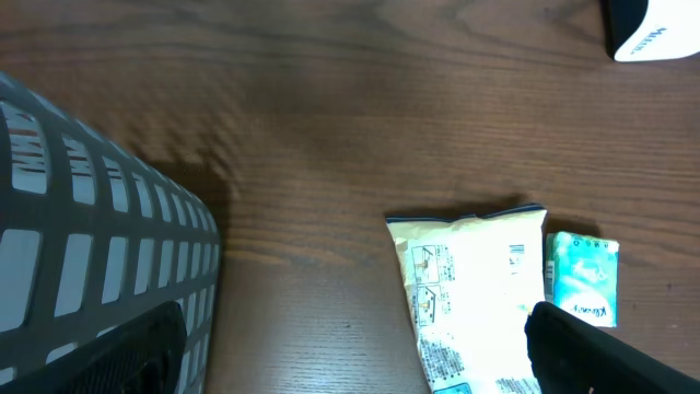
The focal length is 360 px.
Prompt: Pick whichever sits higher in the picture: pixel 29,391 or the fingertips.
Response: The fingertips

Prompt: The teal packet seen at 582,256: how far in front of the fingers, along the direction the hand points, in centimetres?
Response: 17.5 centimetres

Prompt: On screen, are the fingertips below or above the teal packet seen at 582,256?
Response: Below

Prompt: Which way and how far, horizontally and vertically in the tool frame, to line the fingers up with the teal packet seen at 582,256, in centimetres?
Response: Right: 19.4 centimetres / down: 10.3 centimetres

